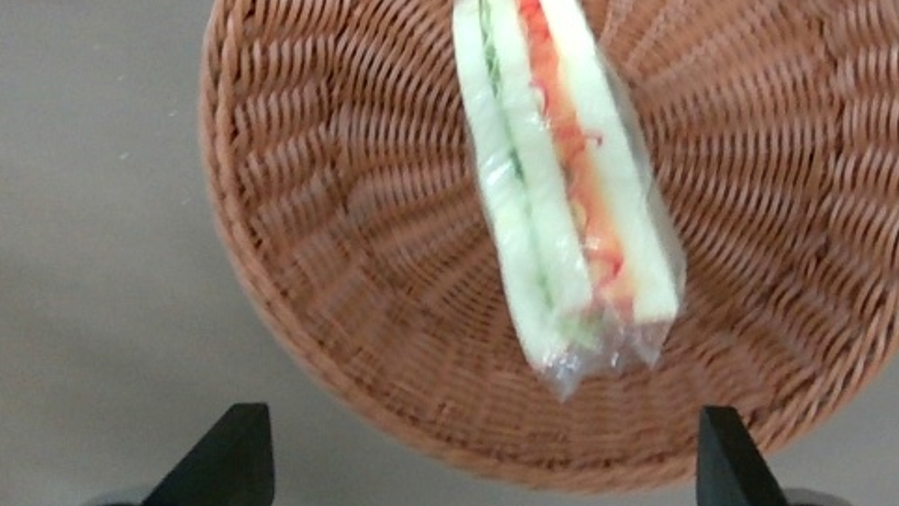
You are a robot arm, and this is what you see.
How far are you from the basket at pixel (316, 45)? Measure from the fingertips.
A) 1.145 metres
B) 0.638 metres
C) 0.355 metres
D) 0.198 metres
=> D
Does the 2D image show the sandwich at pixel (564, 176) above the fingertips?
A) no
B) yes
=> B
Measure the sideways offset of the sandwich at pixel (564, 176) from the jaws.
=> 0.019 metres right
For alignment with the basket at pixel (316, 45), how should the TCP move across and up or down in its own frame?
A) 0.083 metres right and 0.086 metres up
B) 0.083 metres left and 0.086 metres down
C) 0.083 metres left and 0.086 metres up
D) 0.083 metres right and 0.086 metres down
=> C
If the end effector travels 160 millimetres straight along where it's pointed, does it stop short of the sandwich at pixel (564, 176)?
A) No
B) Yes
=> A
